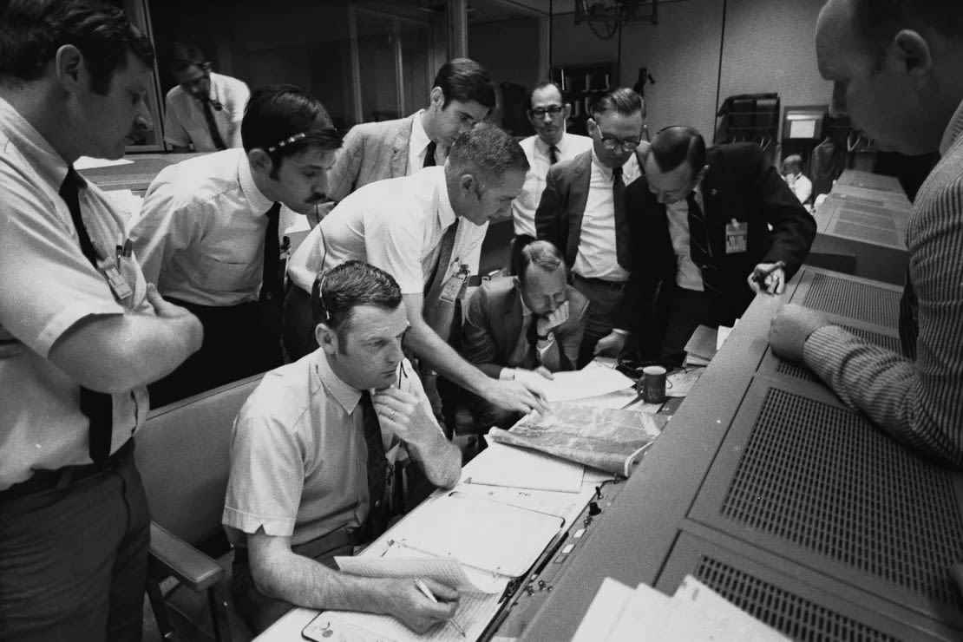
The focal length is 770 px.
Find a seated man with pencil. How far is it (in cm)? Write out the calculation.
Pixel: (333, 460)
Edges: (310, 607), (365, 264)
Span in the image = √((365 - 310)² + (607 - 264)²) = 347 px
Physical span ≈ 61.1 cm
Distance = focal length · physical span / span in the image = 770 · 61.1 / 347 = 135.6 cm
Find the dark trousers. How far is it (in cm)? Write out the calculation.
Pixel: (225, 350)
Edges: (150, 401), (279, 311)
Span in the image = √((279 - 150)² + (401 - 311)²) = 157 px
Physical span ≈ 35.0 cm
Distance = focal length · physical span / span in the image = 770 · 35.0 / 157 = 171.7 cm
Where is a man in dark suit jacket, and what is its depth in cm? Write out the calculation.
Pixel: (597, 214)
Edges: (587, 361), (606, 94)
Span in the image = √((606 - 587)² + (361 - 94)²) = 268 px
Physical span ≈ 88.7 cm
Distance = focal length · physical span / span in the image = 770 · 88.7 / 268 = 254.8 cm
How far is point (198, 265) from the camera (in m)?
1.57
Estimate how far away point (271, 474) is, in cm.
125.3
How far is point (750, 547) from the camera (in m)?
0.77
